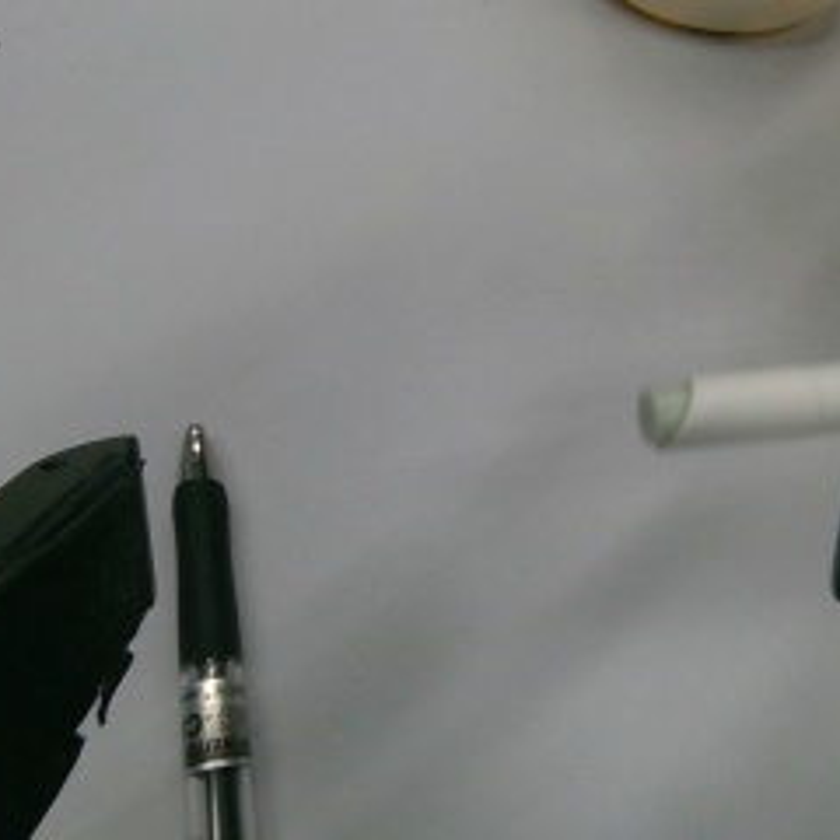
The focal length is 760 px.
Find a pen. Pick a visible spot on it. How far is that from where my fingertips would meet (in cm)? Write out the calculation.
Where the fingertips would meet: at (478, 470), depth ≈ 11.4 cm
Pen: at (215, 698), depth ≈ 13.9 cm
Forward = object depth - fingertip depth = 13.9 - 11.4 = 2.5 cm
Right of the fingertips ≈ -4.6 cm
Down from the fingertips ≈ 4.3 cm
Total distance = sqrt(forward^2 + right^2 + down^2) = sqrt(2.5^2 + (-4.6)^2 + 4.3^2) = 6.8 cm
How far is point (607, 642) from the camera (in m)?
0.155
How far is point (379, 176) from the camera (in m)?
0.226
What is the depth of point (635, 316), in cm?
20.0
